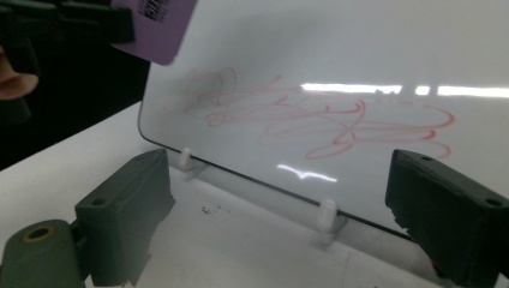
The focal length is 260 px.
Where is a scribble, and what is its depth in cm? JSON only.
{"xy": [331, 123], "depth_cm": 19.7}
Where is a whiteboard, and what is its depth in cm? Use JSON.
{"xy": [306, 85], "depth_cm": 21.3}
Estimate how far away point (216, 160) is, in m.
0.263
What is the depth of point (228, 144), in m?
0.256
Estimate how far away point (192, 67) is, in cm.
30.2
